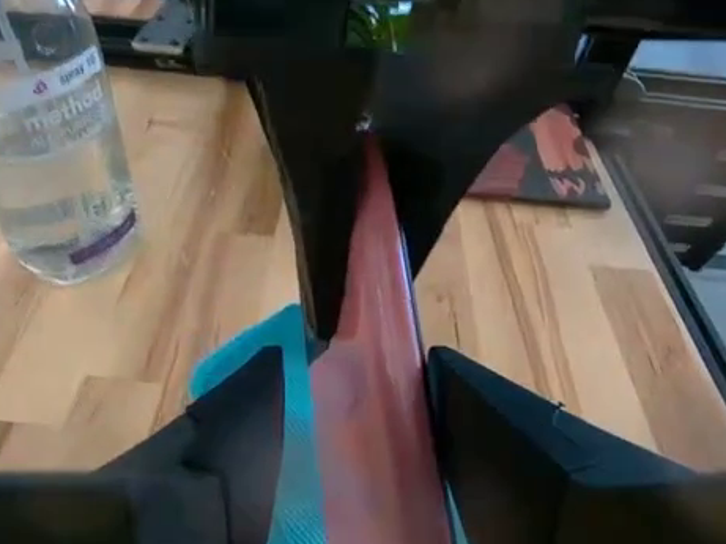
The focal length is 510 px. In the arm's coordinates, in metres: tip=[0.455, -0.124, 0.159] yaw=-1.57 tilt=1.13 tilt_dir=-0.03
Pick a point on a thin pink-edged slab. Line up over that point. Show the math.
Thin pink-edged slab: pixel (385, 514)
Where the gripper would land: (358, 388)
Offset right in the image ~ 0.006 m
Offset up in the image ~ -0.024 m
Image right, in the arm's axes = (cos(yaw), sin(yaw)) = (cos(-1.57), sin(-1.57)) = (0.001, -1.000)
Image up, in the arm's axes = (-sin(yaw), cos(yaw)) = (1.000, 0.001)
Move = offset right * image right + offset up * image up = 0.006 * (0.001, -1.000) + (-0.024) * (1.000, 0.001) = (-0.024, -0.006) m
Goal = tip + move = (0.455, -0.124) + (-0.024, -0.006) = (0.431, -0.130) m
Length of the move = sqrt((-0.024)**2 + (-0.006)**2) = 0.025 m
Lined up before the move (within 0.02 m)? 0.025 >= 0.02, so no
